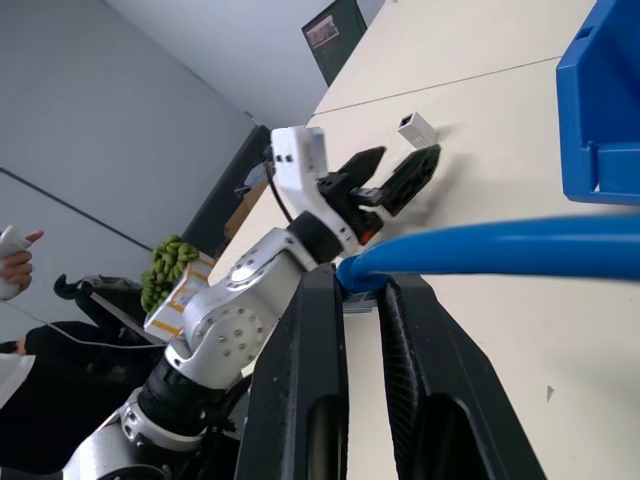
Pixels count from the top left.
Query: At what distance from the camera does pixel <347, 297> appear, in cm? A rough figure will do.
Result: 9 centimeters.
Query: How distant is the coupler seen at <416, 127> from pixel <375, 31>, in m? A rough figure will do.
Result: 0.42 meters.
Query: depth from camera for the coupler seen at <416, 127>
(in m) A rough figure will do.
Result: 0.37 meters.
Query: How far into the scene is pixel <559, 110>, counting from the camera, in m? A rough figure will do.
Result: 0.18 meters.
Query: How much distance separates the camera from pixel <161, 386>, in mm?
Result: 279 millimeters.
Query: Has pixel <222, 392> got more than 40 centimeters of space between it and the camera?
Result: No.
